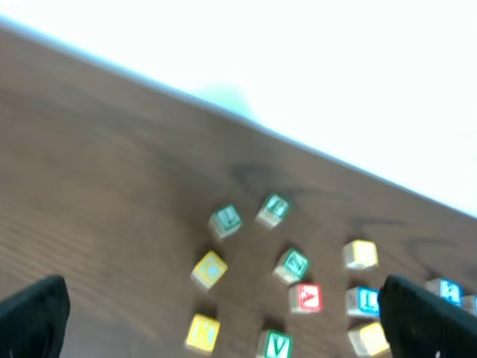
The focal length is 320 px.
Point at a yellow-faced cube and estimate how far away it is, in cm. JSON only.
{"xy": [211, 268], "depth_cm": 39.0}
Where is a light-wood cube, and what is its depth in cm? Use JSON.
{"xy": [361, 252], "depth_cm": 44.3}
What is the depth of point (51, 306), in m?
0.085
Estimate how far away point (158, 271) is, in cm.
40.4
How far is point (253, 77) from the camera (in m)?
0.479
